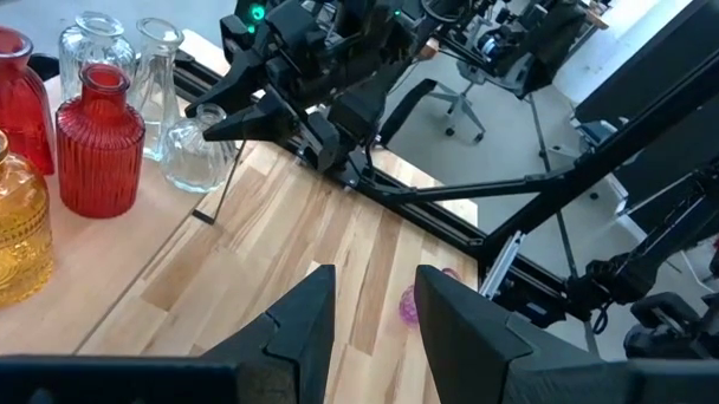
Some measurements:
Q1. which way should the gripper go, right or left, to give the small vase seen at (x=198, y=160) more room?
A1. right

Q2. Estimate from the photo: is the red vase seen at (x=101, y=124) within 15cm of the gripper's fingertips in a straight line? True or false?
A2. false

